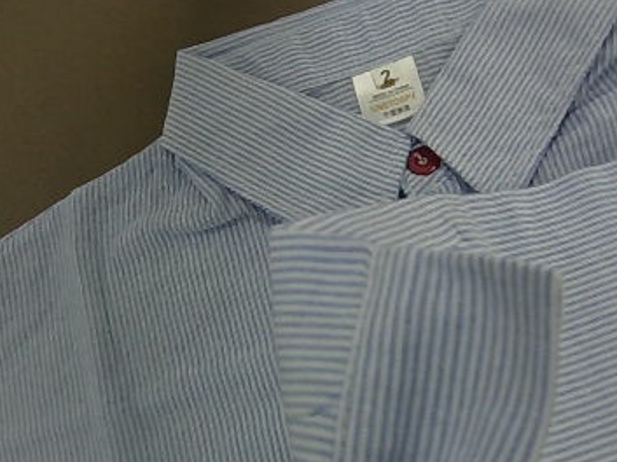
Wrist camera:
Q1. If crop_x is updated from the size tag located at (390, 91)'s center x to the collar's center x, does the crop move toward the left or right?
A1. right

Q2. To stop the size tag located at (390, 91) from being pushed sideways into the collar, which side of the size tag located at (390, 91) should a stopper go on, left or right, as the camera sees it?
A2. right

